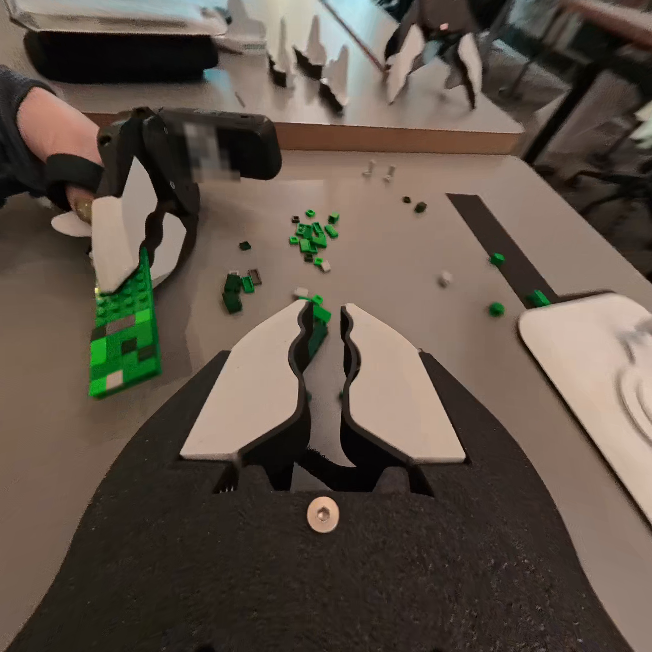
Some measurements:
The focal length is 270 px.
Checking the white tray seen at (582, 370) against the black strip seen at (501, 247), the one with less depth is the white tray.
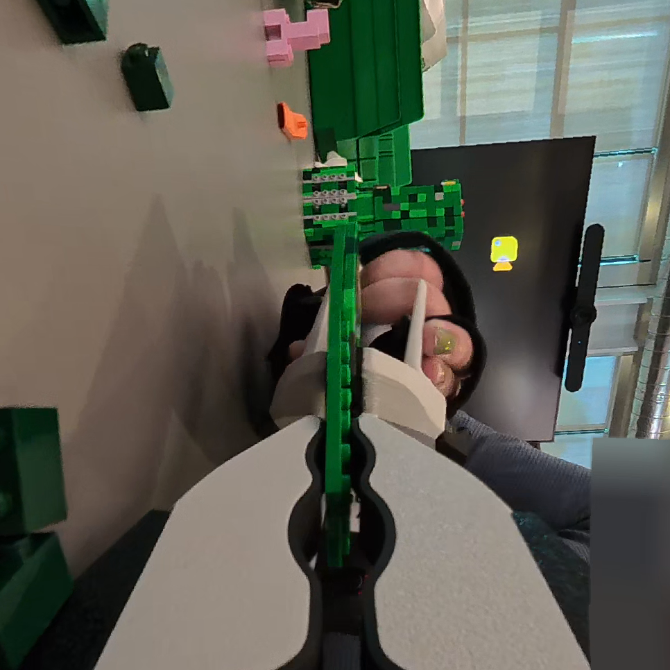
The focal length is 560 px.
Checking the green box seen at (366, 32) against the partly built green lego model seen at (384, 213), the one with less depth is the partly built green lego model.
